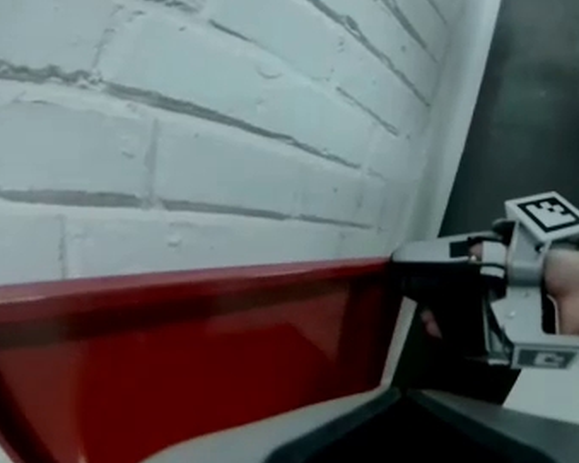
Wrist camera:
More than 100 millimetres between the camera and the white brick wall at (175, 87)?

Yep

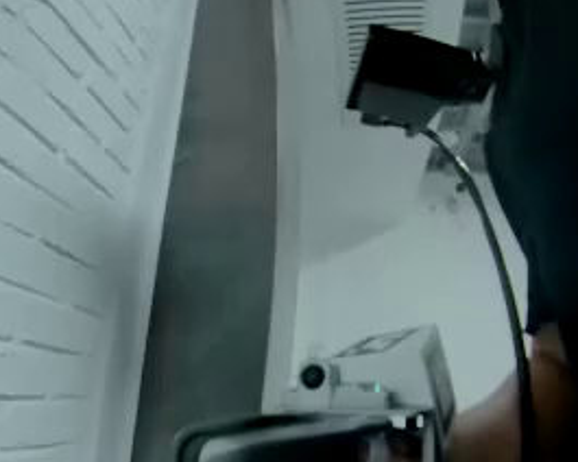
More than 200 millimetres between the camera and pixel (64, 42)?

Yep

